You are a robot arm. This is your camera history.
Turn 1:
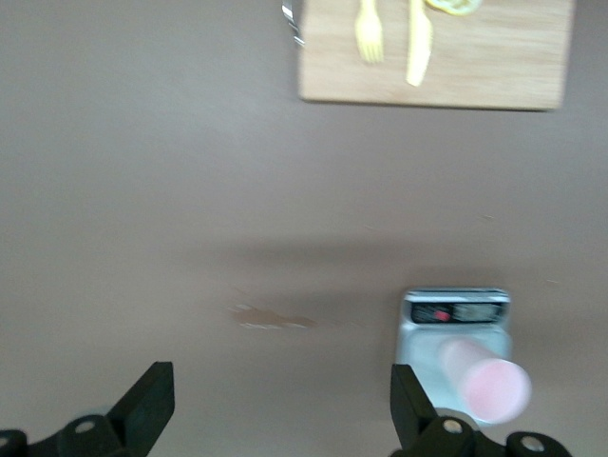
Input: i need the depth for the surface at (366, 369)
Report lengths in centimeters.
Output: Roughly 52.7 centimeters
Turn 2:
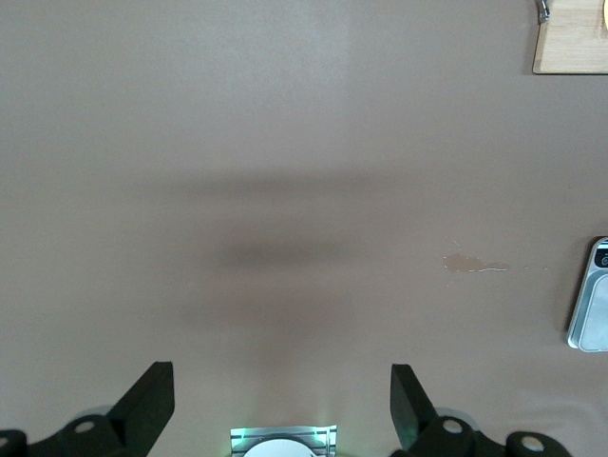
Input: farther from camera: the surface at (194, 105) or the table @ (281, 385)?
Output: The table @ (281, 385)
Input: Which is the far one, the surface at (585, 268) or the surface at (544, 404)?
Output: The surface at (544, 404)
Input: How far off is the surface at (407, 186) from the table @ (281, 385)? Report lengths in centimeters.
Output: Roughly 40.1 centimeters
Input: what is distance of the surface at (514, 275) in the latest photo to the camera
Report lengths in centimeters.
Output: Roughly 59.8 centimeters
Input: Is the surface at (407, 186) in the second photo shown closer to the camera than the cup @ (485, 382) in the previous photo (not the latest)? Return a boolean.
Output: False
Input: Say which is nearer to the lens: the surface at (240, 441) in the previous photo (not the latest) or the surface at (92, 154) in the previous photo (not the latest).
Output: The surface at (92, 154) in the previous photo (not the latest)
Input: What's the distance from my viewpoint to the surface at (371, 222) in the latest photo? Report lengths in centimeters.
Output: Roughly 55.1 centimeters
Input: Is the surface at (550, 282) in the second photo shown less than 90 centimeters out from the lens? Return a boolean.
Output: True
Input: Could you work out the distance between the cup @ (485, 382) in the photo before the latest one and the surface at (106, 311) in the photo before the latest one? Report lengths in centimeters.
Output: Roughly 46.6 centimeters
